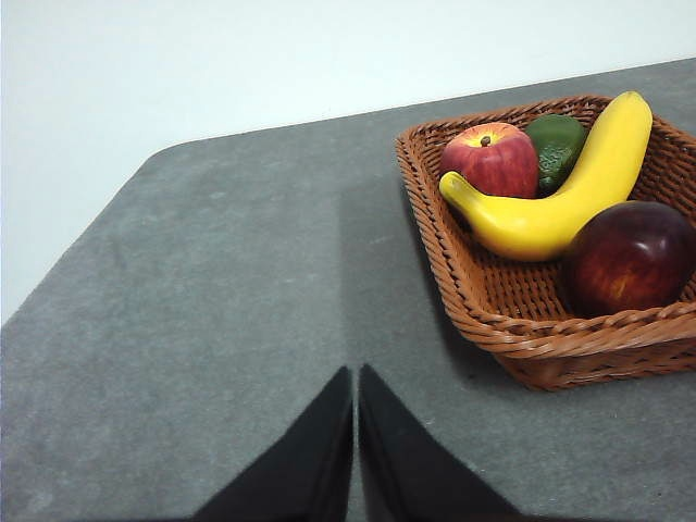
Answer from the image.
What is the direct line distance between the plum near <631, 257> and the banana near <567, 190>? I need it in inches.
3.6
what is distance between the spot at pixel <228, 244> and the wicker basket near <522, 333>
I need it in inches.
11.6
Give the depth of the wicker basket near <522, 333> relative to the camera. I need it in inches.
8.2
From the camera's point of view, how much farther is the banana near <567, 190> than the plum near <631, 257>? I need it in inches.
3.2
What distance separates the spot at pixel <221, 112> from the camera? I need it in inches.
26.9
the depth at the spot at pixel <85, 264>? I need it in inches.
17.4
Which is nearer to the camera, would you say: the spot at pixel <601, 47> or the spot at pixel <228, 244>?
spot at pixel <228, 244>
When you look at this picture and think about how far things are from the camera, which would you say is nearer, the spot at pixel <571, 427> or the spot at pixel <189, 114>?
spot at pixel <571, 427>
